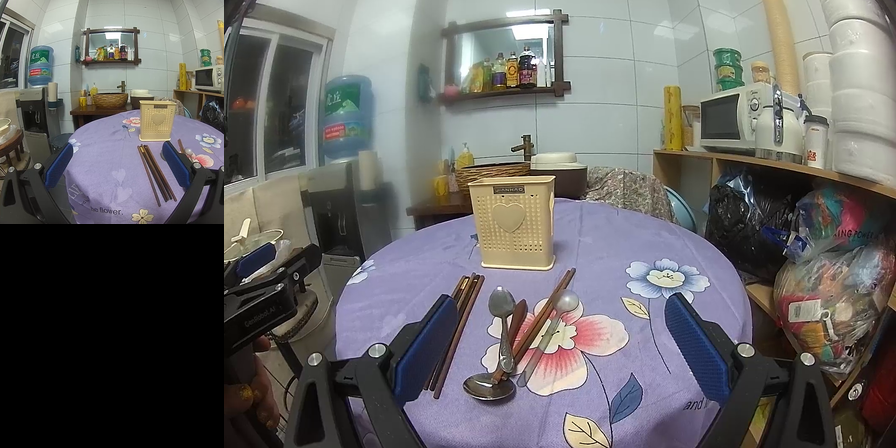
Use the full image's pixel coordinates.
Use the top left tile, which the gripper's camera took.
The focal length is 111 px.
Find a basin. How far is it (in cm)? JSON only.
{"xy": [110, 99], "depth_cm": 104.0}
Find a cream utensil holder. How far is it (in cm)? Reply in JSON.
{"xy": [157, 120], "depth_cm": 40.2}
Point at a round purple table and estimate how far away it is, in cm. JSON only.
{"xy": [110, 163], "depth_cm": 29.8}
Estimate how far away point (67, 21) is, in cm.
86.3
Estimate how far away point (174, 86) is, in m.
1.455
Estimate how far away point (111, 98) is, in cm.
103.6
